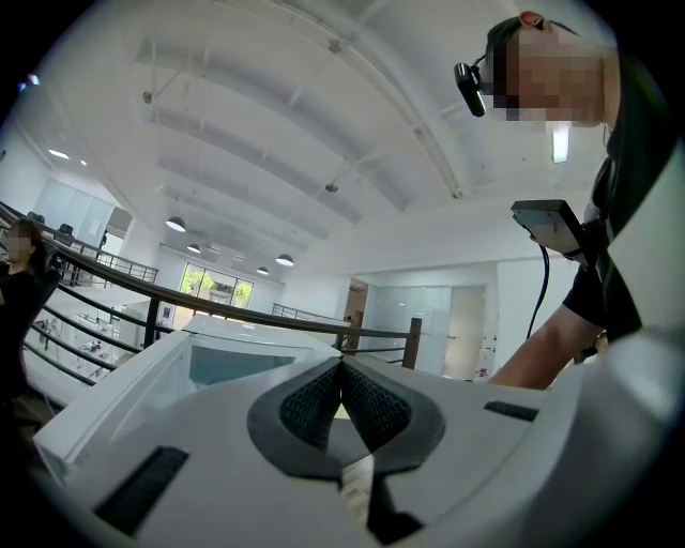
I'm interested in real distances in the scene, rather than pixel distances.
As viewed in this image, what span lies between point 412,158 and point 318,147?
1687 millimetres

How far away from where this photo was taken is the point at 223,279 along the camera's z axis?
4993 millimetres

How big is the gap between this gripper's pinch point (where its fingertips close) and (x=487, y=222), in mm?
3731

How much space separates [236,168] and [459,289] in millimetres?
6383

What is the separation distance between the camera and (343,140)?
7.467 feet

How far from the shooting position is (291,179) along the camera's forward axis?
319.9cm

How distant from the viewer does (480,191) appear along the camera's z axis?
236.7 cm

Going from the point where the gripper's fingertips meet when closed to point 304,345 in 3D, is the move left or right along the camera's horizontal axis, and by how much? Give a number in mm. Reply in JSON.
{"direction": "left", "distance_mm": 127}

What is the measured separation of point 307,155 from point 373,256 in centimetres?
258.2

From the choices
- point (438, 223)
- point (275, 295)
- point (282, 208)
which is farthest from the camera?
point (275, 295)

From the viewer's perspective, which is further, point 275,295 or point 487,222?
point 275,295

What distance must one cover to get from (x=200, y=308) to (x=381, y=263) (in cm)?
336.6

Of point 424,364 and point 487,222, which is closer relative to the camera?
point 487,222

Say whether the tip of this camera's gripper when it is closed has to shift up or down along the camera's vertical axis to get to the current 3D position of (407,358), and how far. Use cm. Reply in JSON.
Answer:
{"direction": "down", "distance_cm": 114.3}

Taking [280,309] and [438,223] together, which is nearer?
[438,223]

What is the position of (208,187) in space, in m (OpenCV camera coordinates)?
(-3.493, -2.294, 3.250)

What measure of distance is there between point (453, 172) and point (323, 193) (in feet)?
9.05

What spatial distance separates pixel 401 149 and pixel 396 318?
14.166 ft

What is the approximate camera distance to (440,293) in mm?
4142

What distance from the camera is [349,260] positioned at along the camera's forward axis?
4.21m

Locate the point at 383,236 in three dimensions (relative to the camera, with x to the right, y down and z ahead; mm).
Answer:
(1019, -925, 3730)

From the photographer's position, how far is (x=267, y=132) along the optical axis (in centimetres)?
219.3

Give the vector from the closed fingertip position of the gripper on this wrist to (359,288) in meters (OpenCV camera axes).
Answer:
(0.598, 0.407, 5.251)

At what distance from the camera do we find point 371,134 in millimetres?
2085

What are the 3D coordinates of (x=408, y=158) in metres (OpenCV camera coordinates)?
(1.170, -2.016, 2.343)

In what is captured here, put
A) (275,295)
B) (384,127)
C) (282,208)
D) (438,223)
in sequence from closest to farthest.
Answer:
(384,127), (438,223), (282,208), (275,295)

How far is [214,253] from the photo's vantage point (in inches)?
194.78
